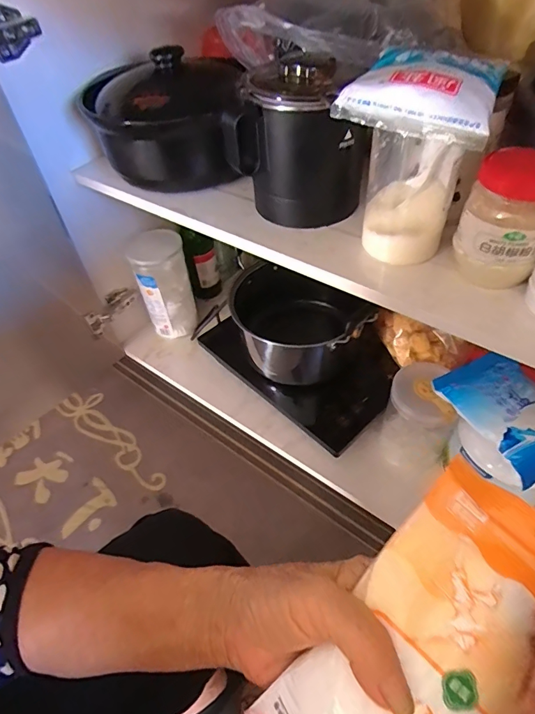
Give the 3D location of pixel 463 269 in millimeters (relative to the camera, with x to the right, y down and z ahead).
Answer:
(197, -87, 436)

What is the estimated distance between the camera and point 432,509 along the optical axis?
0.692 feet

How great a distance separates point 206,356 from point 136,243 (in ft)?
0.832

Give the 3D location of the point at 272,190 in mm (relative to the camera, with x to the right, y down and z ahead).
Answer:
(6, -198, 518)

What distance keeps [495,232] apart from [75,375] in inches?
32.35

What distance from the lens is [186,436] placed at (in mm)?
829

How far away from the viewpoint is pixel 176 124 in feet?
1.732

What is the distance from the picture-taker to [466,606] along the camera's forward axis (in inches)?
7.87

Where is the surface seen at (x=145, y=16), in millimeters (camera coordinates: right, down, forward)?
(-195, -542, 692)

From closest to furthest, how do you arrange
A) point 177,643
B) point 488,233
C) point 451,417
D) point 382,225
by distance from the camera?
point 177,643, point 488,233, point 382,225, point 451,417

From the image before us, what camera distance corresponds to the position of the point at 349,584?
22.1cm

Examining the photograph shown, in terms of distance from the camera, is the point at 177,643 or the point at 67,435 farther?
the point at 67,435

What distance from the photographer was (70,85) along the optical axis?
69.8 cm

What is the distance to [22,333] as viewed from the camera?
2.729ft

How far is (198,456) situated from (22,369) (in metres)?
0.404

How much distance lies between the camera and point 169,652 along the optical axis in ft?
0.786

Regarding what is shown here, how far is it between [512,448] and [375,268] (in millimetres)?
255

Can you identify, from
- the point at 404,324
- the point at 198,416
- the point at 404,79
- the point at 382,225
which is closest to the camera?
the point at 404,79

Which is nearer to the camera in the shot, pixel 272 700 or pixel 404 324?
pixel 272 700

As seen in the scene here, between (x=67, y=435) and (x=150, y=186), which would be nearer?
(x=150, y=186)

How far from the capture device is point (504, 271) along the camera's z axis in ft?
1.349

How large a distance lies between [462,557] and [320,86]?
0.452 metres

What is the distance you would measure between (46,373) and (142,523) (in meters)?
0.663
